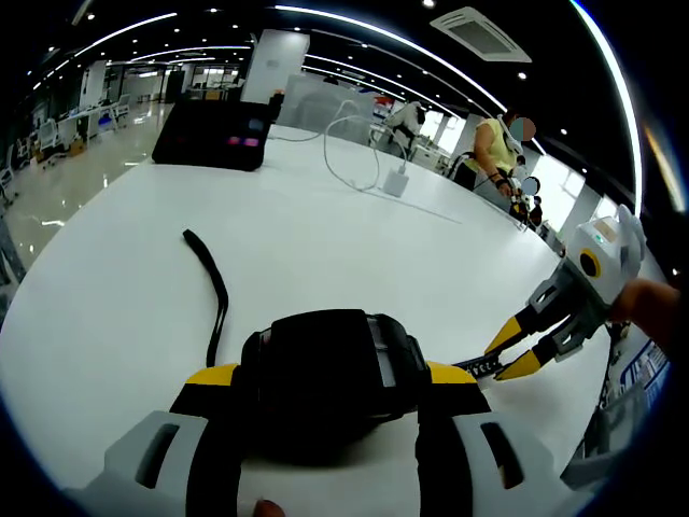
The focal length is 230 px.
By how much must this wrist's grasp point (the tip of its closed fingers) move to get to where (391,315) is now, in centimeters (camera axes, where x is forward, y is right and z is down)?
(10.3, 4.9, -0.7)

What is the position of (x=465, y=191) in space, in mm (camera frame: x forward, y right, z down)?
(1110, 725, -408)

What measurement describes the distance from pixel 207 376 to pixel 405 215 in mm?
428

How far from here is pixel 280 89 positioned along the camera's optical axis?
384.8cm

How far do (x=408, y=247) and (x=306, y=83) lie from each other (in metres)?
1.044

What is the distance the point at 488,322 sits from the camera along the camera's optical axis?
25.7cm

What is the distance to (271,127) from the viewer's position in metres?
0.768

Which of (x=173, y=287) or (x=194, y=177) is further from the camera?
(x=194, y=177)

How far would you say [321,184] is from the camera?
418mm

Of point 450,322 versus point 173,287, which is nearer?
point 173,287

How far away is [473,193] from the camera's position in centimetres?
118.6

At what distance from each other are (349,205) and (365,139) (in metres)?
0.875

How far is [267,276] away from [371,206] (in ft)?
0.881

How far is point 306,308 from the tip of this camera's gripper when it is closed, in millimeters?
86

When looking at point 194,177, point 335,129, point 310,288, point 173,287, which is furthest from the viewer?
point 335,129

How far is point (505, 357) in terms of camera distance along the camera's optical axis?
0.212 m

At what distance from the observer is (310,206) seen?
33.7 cm

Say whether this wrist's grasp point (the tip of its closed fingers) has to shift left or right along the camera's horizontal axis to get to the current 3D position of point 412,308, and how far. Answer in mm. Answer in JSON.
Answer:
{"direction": "right", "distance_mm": 77}

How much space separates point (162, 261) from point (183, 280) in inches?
1.51

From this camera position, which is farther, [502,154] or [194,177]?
[502,154]

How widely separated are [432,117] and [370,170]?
6386 millimetres

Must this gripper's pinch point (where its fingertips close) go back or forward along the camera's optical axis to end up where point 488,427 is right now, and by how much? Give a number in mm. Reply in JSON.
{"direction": "back", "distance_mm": 68}

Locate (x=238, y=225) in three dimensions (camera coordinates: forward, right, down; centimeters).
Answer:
(25.0, -11.8, -4.4)

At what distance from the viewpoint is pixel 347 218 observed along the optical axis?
34.4cm

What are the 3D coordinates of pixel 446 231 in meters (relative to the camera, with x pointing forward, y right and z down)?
(0.456, 0.235, -0.069)

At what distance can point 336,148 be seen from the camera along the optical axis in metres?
0.747

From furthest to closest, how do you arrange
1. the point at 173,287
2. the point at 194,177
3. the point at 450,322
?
1. the point at 194,177
2. the point at 450,322
3. the point at 173,287
